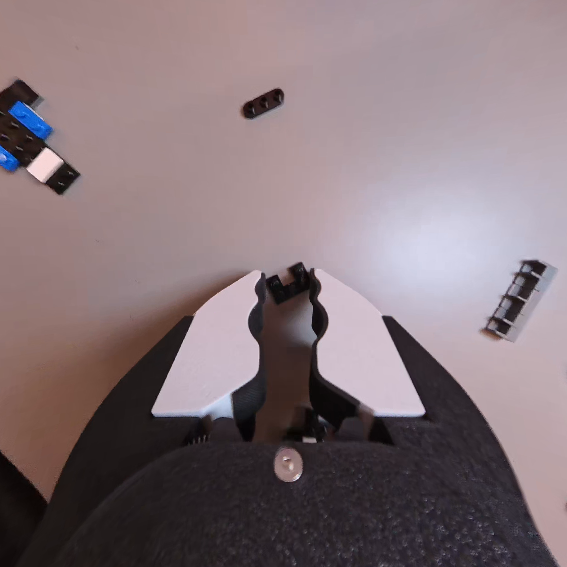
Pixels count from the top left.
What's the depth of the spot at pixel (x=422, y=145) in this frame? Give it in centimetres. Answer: 14.3 cm
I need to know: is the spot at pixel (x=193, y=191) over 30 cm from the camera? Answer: No
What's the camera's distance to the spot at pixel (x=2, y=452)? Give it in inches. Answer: 6.1 in
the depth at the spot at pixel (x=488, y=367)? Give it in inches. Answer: 5.9 in
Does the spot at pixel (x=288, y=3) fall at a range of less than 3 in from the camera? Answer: No
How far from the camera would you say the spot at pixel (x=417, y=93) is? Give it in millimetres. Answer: 141 mm
